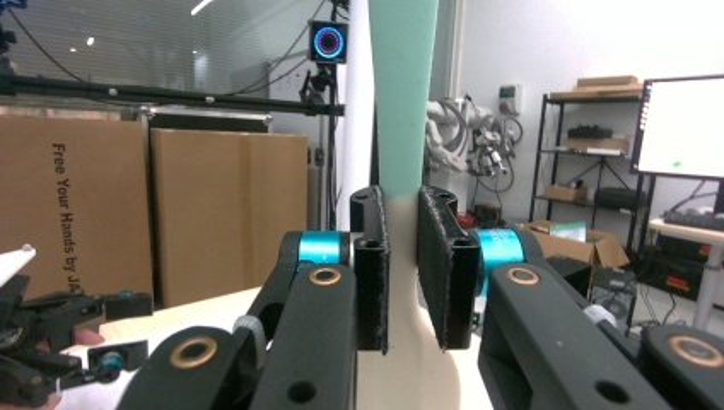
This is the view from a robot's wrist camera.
Query: Which of these two is further from the camera: pixel (38,383), pixel (204,117)?
Result: pixel (204,117)
Query: Distance from camera: which is greater, pixel (533,275) or pixel (36,17)?
Result: pixel (36,17)
Query: Seen from the camera, which is farther off, pixel (188,26) or pixel (576,53)?
Result: pixel (576,53)
Query: How much distance separates the camera from pixel (625,43)? Answer in metres. Number only.
Result: 2.66
